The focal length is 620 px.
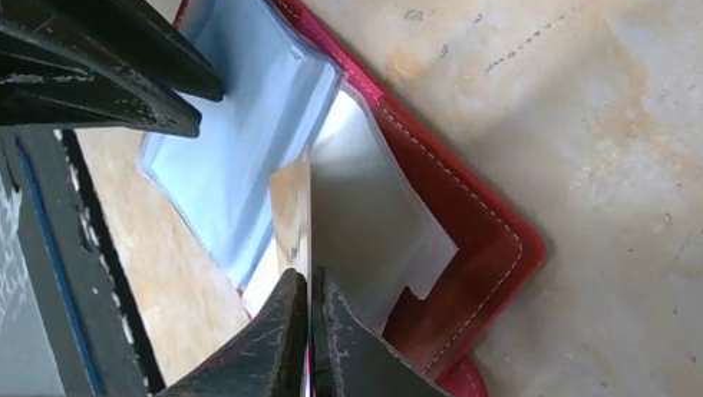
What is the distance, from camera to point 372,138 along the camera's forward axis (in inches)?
6.49

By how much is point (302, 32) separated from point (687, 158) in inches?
4.41

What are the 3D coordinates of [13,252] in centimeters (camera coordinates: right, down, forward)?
(-24.4, 3.9, 43.6)

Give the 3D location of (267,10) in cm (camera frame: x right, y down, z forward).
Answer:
(-2.6, -5.8, 19.0)

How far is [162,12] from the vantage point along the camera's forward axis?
24.9 centimetres

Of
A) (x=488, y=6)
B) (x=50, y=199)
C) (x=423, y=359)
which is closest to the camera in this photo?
(x=488, y=6)

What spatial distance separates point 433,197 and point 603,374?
56mm

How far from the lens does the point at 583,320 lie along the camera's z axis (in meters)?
0.137

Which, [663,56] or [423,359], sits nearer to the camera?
[663,56]

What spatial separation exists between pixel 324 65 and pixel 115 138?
166mm

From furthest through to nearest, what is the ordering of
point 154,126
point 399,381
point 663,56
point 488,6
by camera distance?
point 154,126 > point 488,6 > point 663,56 > point 399,381

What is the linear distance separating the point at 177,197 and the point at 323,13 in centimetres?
9.9

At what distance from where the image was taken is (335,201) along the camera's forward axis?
0.550ft

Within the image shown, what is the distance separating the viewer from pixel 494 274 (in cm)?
14.8

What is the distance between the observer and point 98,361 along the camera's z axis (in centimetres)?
35.4

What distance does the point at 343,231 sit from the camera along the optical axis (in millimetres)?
166

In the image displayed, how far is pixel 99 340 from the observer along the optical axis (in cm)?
34.8

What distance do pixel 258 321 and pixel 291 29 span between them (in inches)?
4.27

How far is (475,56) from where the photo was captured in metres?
0.147

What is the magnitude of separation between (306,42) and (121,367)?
231mm

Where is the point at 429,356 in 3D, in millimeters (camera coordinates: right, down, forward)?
(20, 41, 163)

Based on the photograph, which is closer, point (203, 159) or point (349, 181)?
point (349, 181)

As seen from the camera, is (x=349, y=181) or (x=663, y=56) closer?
(x=663, y=56)
